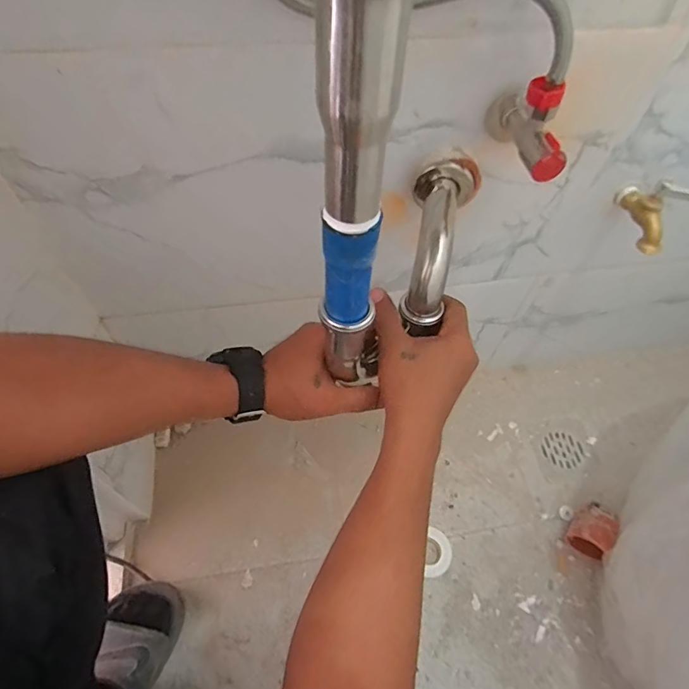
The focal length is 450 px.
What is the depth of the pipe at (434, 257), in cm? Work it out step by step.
Endpoints: (459, 157), (410, 335)
Actual size: about 17.3 cm
Size in the image = sqrt((459 - 410)^2 + (335 - 157)^2) = 185 px
Depth = focal length * actual size / size in the image = 450 * 17.3 / 185 = 42.1 cm
